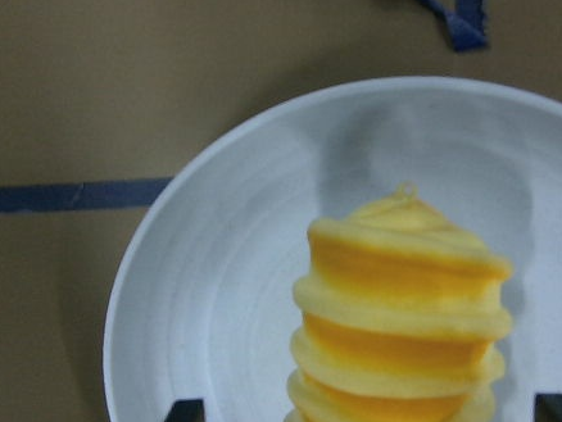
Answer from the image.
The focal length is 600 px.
Question: How much distance separates the camera from pixel (356, 95), in cm? A rough figure will do. Tell me briefly.
Answer: It's roughly 17 cm from the lens.

Question: Pixel (184, 27) is less than 10 cm from camera, true?
Answer: No.

Question: From the camera, how far is pixel (78, 158), in cm? A rough figure will do. Tell me briefly.
Answer: Close to 22 cm.

Question: What depth does the camera see pixel (499, 114) at, in cm? A rough figure will do. Tell me briefly.
Answer: The camera is 16 cm from pixel (499, 114).

Question: From this vantage point, how far off is pixel (495, 119), in cm? A rough figure will do. Tell me briefly.
Answer: That's 17 cm.

Question: Say the depth of pixel (398, 405). I need it in cm. A rough figure will do. Tell me briefly.
Answer: 16 cm from the camera.

Question: Give me the depth of pixel (493, 105). I need it in cm. A rough figure will do. Tell me briefly.
Answer: It's roughly 16 cm from the lens.

